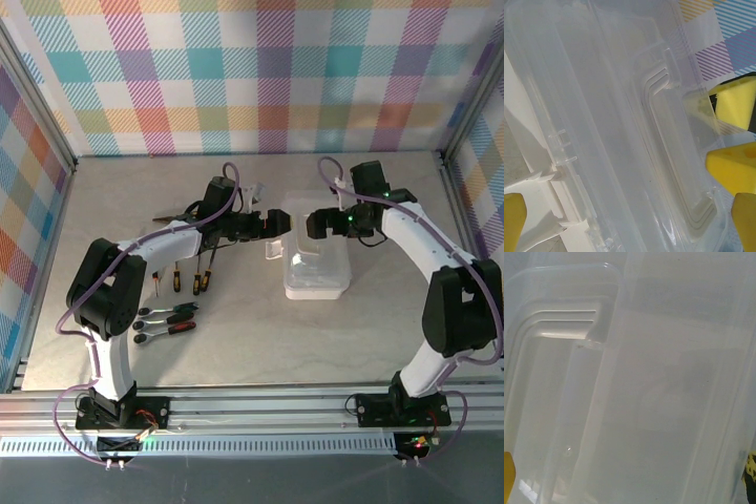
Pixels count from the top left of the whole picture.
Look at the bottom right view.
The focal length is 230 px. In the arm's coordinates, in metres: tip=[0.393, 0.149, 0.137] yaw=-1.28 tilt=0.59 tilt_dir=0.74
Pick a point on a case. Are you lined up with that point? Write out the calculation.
Case: pixel (643, 389)
Where the gripper would land: (663, 423)
Gap right in the picture ≈ -0.018 m
Gap up in the picture ≈ 0.031 m
Picture right, in the arm's axes = (cos(yaw), sin(yaw)) = (cos(-1.28), sin(-1.28)) = (0.287, -0.958)
Picture up, in the arm's axes = (-sin(yaw), cos(yaw)) = (0.958, 0.287)
Move = gap right * picture right + gap up * picture up = -0.018 * (0.287, -0.958) + 0.031 * (0.958, 0.287) = (0.025, 0.026) m
Target = tip + move = (0.393, 0.149) + (0.025, 0.026) = (0.418, 0.175) m
Distance to move = sqrt(0.025^2 + 0.026^2) = 0.036 m
Lined up (within 0.02 m)? 0.036 >= 0.02, so no
